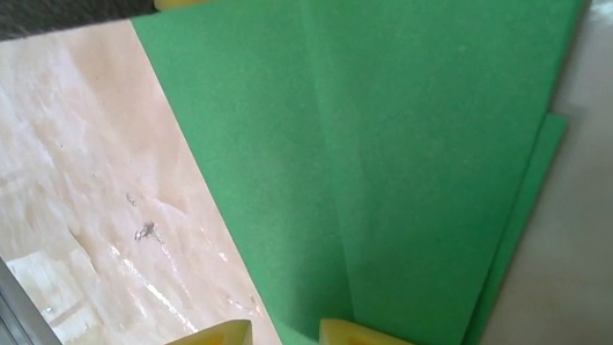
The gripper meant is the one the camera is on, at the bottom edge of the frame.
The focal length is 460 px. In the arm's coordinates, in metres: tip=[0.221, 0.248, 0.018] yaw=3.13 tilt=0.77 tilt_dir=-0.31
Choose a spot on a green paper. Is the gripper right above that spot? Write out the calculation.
Green paper: pixel (555, 124)
Going straight down, the gripper lands at: (319, 320)
Error right in the image ≈ 0.041 m
Error up in the image ≈ 0.047 m
Image right, in the arm's axes = (cos(yaw), sin(yaw)) = (cos(3.13), sin(3.13)) = (-1.000, 0.012)
Image up, in the arm's axes = (-sin(yaw), cos(yaw)) = (-0.012, -1.000)
Move = error right · image right + error up · image up = 0.041 · (-1.000, 0.012) + 0.047 · (-0.012, -1.000) = (-0.042, -0.047) m
Goal = tip + move = (0.221, 0.248) + (-0.042, -0.047) = (0.179, 0.201) m
Length of the move = √((-0.042)² + (-0.047)²) = 0.063 m
Lined up (within 0.02 m)? 0.063 ≥ 0.02, so no
